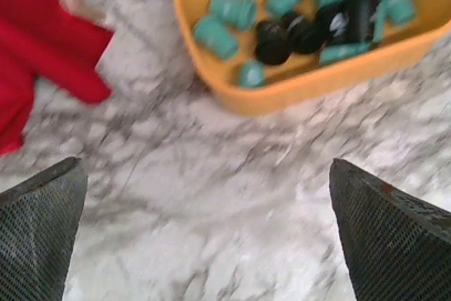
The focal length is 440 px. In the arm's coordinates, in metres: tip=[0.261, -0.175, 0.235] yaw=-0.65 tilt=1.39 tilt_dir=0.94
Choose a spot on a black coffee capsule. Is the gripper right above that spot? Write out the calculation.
Black coffee capsule: at (273, 51)
Going straight down, the gripper lands at: (230, 277)
Offset right in the picture ≈ 0.048 m
Offset up in the picture ≈ 0.198 m
Picture right, in the arm's axes = (cos(yaw), sin(yaw)) = (cos(-0.65), sin(-0.65)) = (0.796, -0.605)
Picture up, in the arm's axes = (-sin(yaw), cos(yaw)) = (0.605, 0.796)
Move = offset right × picture right + offset up × picture up = 0.048 × (0.796, -0.605) + 0.198 × (0.605, 0.796) = (0.158, 0.129) m
New position = tip + move = (0.261, -0.175) + (0.158, 0.129) = (0.419, -0.046) m
Length of the move = √(0.158² + 0.129²) = 0.204 m
Lined up (within 0.02 m)? 0.204 ≥ 0.02, so no
